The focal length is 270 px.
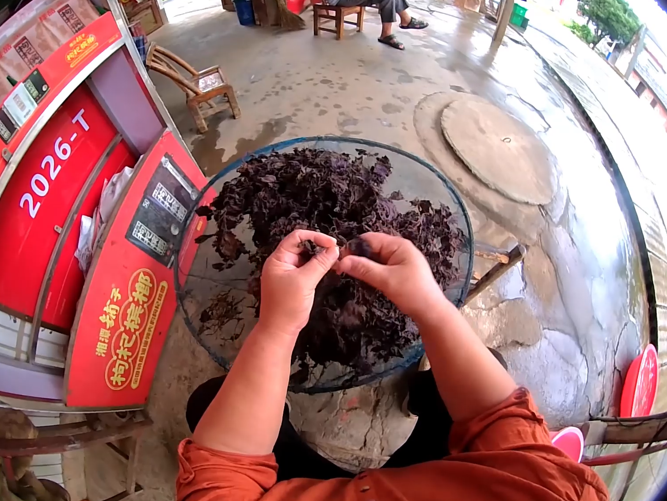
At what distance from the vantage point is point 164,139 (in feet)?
2.31

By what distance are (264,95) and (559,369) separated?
7.115ft

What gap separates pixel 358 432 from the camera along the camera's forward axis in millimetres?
753

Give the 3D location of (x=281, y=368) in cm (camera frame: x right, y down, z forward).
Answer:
(-6.1, 14.1, 30.2)

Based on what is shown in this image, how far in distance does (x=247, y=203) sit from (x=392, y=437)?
0.84m

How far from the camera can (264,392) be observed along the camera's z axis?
0.28m

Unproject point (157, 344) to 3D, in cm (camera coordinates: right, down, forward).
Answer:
(-61.0, 33.2, 76.7)

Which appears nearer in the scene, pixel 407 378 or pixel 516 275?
pixel 407 378

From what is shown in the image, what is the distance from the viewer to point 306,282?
297 mm

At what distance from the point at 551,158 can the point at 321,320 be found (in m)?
1.97

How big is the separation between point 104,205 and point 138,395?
0.66 meters

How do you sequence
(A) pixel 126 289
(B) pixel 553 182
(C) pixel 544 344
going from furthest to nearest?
(B) pixel 553 182 → (C) pixel 544 344 → (A) pixel 126 289

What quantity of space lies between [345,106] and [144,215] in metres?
1.17

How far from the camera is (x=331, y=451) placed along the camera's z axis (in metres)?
0.72

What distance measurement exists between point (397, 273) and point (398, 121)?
1283mm

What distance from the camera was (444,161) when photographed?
123.7 cm

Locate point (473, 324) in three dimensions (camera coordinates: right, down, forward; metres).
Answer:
(0.532, 0.281, 0.913)

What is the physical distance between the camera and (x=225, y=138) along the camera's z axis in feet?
4.01

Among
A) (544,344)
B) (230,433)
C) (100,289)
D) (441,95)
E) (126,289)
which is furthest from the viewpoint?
(441,95)

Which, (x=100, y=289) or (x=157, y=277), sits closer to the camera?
(x=100, y=289)

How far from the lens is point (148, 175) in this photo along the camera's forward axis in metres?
0.66

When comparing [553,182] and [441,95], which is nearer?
[553,182]

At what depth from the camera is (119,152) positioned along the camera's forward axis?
29.62 inches
